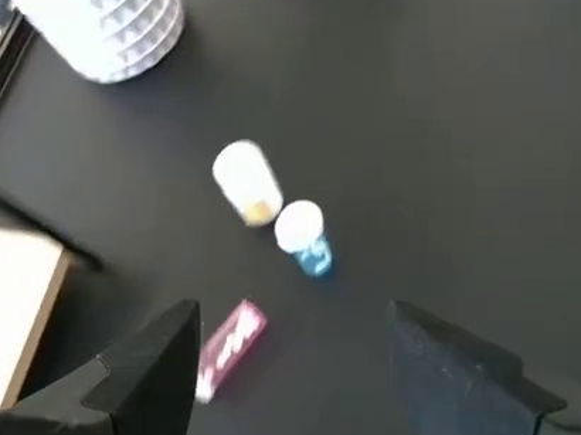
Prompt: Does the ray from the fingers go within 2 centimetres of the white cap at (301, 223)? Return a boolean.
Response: false

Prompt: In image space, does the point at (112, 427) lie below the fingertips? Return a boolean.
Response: True.

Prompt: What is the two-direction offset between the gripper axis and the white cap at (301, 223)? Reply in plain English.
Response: To line the gripper up with the white cap at (301, 223) in its own frame, it should move 1.7 centimetres to the right and 2.6 centimetres down.

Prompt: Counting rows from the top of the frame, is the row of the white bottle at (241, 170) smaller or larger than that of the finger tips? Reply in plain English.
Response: The row number is smaller for the white bottle at (241, 170).

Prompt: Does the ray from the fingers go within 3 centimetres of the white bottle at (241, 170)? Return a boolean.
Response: true

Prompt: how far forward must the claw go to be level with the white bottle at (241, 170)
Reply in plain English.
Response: Projected onto the approach axis, the distance from the fingertips to the white bottle at (241, 170) comes to 19.0 centimetres.

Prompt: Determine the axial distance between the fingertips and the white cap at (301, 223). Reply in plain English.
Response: The remaining forward travel before the fingers are even with the white cap at (301, 223) is 15.4 centimetres.

